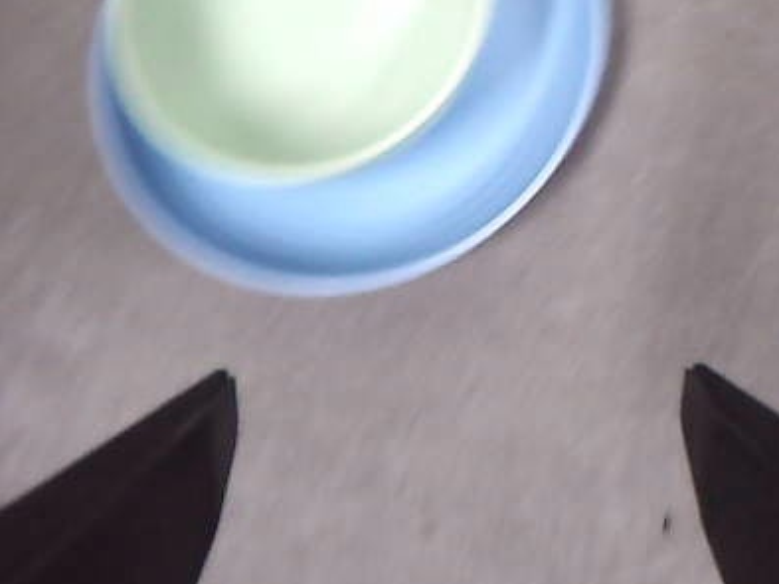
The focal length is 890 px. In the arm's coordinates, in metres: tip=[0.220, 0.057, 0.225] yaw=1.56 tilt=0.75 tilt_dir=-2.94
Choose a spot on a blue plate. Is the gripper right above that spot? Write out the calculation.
Blue plate: at (372, 226)
Spot straight below the gripper: (568, 473)
Error right in the image ≈ -0.072 m
Error up in the image ≈ 0.091 m
Image right, in the arm's axes = (cos(yaw), sin(yaw)) = (cos(1.56), sin(1.56)) = (0.011, 1.000)
Image up, in the arm's axes = (-sin(yaw), cos(yaw)) = (-1.000, 0.011)
Move = error right × image right + error up × image up = -0.072 × (0.011, 1.000) + 0.091 × (-1.000, 0.011) = (-0.092, -0.071) m
Target = tip + move = (0.220, 0.057) + (-0.092, -0.071) = (0.128, -0.014) m
Distance to move = √((-0.092)² + (-0.071)²) = 0.116 m
Lined up (within 0.02 m)? 0.116 ≥ 0.02, so no
